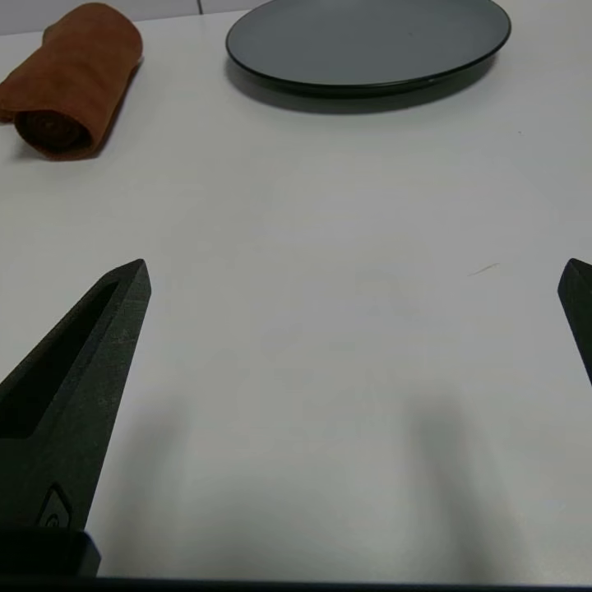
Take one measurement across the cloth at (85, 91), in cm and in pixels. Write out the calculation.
Physical size ≈ 7.0 cm
Opposite edges: (39, 48), (115, 119)
Size in pixels = sqrt((115 - 39)^2 + (119 - 48)^2) = 104 px
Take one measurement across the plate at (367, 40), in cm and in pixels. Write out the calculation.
Physical size ≈ 21.3 cm
Opposite edges: (226, 49), (499, 49)
Size in pixels = 499 - 226 = 273 px
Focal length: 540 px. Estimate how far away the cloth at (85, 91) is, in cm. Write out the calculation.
Depth = focal length * physical size / size in pixels = 540 * 7.0 / 104 = 36.3 cm
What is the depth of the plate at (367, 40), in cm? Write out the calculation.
Depth = focal length * physical size / size in pixels = 540 * 21.3 / 273 = 42.1 cm
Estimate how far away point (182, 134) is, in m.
0.388
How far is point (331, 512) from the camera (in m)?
0.176
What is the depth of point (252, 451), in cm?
19.5
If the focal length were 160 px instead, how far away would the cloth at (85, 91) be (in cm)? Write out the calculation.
Depth = focal length * physical size / size in pixels = 160 * 7.0 / 104 = 10.8 cm
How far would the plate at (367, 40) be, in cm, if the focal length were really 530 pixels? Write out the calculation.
Depth = focal length * physical size / size in pixels = 530 * 21.3 / 273 = 41.4 cm
